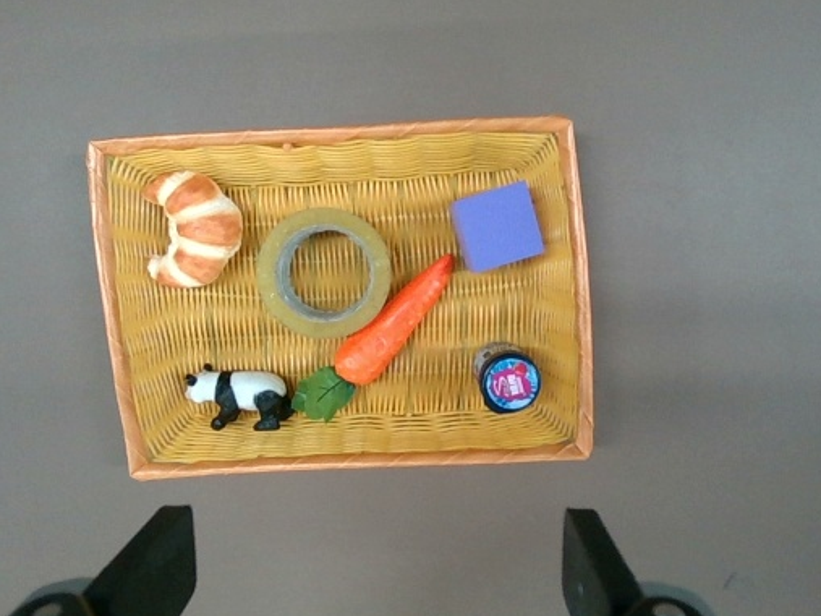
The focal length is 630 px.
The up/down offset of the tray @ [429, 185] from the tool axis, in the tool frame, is 14 centimeters up.
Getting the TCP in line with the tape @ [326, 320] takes 7 centimeters left and 2 centimeters up.
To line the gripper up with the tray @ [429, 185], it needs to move 2 centimeters right.
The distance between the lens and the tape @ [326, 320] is 53 centimeters.
